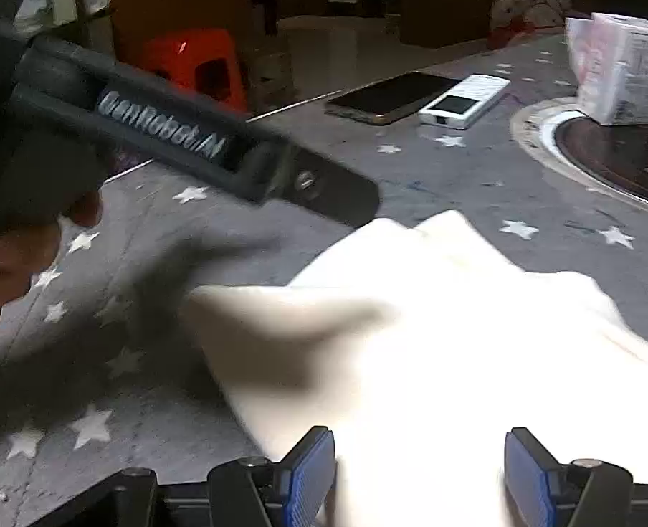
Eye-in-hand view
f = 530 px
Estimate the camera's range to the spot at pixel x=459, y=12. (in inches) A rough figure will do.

It's 143 inches away.

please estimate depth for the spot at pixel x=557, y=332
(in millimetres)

It's about 215 millimetres away.

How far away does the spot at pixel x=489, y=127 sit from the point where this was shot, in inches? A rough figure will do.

That's 19 inches.

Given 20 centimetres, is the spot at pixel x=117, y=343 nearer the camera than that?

no

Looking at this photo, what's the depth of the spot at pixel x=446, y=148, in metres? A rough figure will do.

Its depth is about 0.44 metres.

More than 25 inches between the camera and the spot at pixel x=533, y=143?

no

